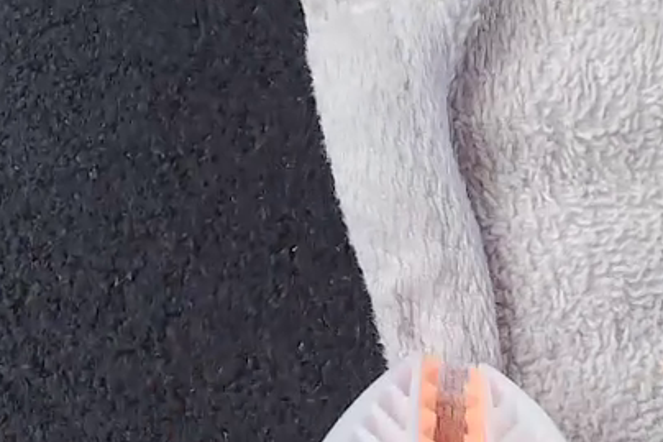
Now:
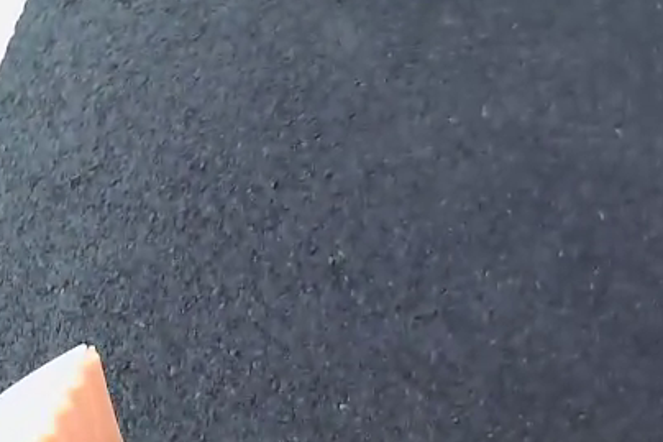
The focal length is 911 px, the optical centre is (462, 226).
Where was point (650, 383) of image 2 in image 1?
out of view
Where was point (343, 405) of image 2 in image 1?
out of view
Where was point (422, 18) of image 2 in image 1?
out of view
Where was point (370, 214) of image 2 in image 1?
out of view
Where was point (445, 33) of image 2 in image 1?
out of view
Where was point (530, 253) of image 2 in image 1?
out of view
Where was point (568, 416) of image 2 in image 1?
out of view
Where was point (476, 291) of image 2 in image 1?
out of view
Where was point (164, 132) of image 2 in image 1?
out of view
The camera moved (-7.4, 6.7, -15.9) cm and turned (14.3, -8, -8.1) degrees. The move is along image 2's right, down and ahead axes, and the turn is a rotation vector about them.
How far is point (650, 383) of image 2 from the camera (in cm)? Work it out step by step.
In image 1: out of view, so can't triangulate
Estimated depth ≈ 23.2 cm
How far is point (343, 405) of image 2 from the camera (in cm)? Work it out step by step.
In image 1: out of view, so can't triangulate
Estimated depth ≈ 22.4 cm
